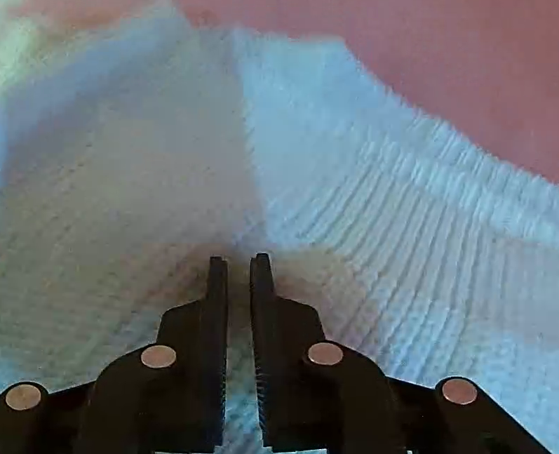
How far does the camera sit from the spot at pixel (38, 75)? About 0.140 metres.
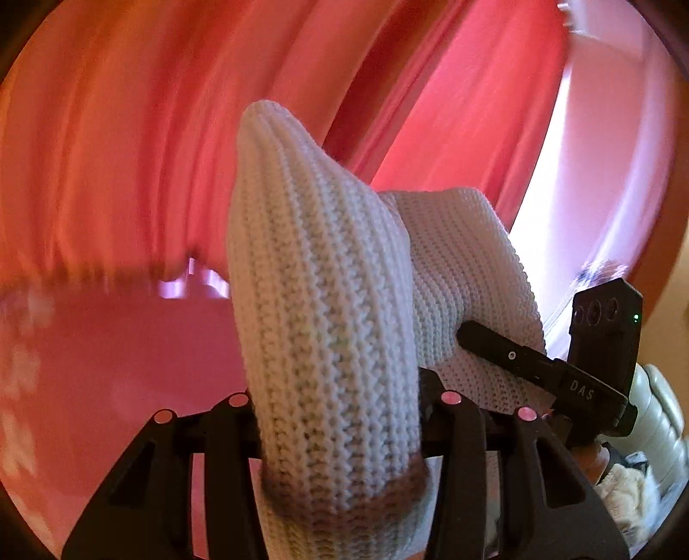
How far does the camera sit from the spot at pixel (324, 213)? About 0.088 metres.
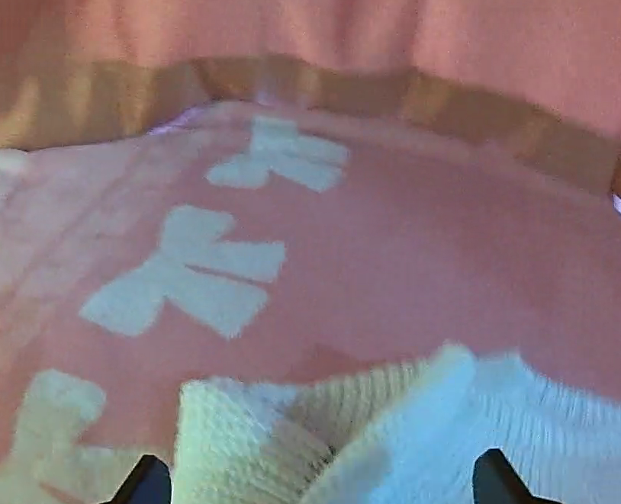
How far does the camera sit from the spot at pixel (548, 69)? About 0.320 metres.
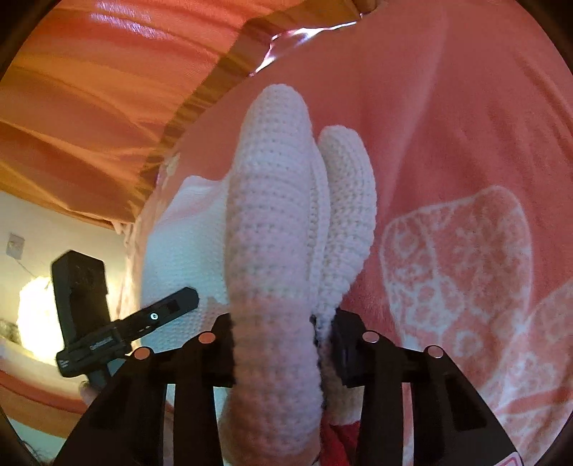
How far does the camera sit from the spot at pixel (283, 329)? About 0.069 metres.
